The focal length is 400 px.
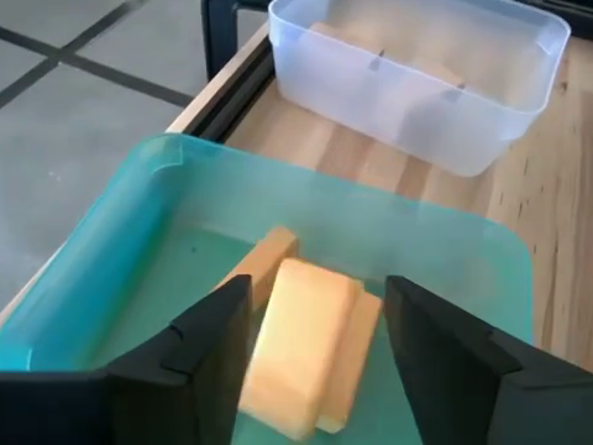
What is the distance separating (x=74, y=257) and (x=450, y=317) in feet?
0.49

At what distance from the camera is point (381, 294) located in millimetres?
225

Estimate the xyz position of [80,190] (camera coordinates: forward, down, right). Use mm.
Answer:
(1271, -101, -695)

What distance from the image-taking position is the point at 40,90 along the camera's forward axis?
154.0 cm

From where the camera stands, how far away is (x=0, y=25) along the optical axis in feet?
5.80

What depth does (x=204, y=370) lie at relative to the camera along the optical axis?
61mm

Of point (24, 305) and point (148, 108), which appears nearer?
point (24, 305)

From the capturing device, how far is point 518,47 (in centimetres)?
30.9

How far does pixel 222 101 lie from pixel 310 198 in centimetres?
13.1

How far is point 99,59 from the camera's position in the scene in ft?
5.46

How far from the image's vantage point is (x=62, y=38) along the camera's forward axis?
1735 millimetres

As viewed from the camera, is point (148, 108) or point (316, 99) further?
point (148, 108)

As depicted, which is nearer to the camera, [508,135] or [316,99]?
[508,135]

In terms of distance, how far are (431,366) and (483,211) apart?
21.1 cm

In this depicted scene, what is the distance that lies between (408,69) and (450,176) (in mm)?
81

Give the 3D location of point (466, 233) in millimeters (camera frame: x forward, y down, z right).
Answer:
(187, 5, 79)

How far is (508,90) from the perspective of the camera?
307 millimetres
